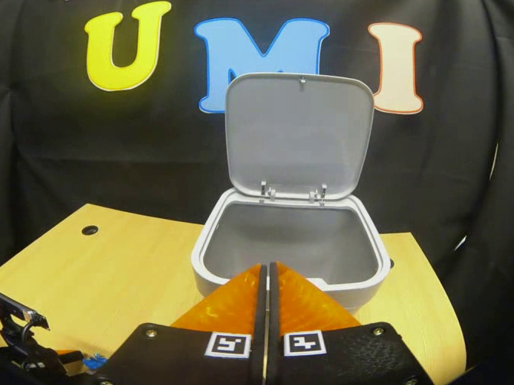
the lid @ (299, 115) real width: 0.19 m
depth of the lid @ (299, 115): 0.30 m
